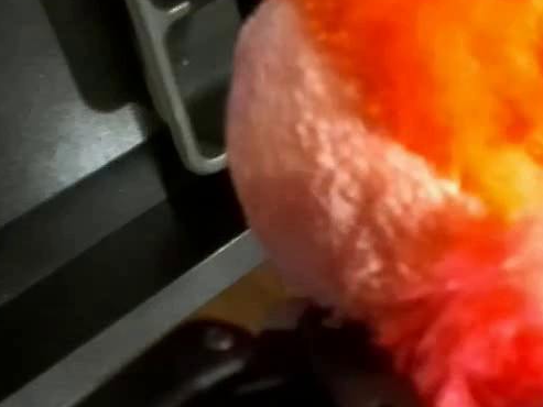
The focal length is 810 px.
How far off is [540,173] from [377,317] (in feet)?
0.096

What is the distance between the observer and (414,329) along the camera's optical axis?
0.108 m

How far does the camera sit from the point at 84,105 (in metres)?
0.336

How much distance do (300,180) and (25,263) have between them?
25.6cm

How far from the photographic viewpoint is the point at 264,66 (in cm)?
11.8

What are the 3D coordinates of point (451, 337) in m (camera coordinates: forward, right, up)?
(0.105, 0.023, -0.017)

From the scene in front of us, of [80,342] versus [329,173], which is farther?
[80,342]

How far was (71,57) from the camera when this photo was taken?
32.4cm

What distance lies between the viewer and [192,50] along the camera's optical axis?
33.6 centimetres

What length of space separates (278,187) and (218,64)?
24.1cm

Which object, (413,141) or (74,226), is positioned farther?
(74,226)

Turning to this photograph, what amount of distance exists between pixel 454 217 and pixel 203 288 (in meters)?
0.239

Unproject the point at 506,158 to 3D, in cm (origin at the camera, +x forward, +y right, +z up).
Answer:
(10.8, 3.1, 0.6)

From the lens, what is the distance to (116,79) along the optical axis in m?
0.341

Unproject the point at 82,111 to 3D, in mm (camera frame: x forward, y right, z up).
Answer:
(337, -80, 39)

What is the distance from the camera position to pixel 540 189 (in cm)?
10.9

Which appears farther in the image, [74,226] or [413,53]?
[74,226]

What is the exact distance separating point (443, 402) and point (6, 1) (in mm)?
255

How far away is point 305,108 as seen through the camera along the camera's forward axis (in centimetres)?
11.4

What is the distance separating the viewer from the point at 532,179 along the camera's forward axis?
0.109 meters

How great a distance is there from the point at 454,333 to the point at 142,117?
0.885 ft
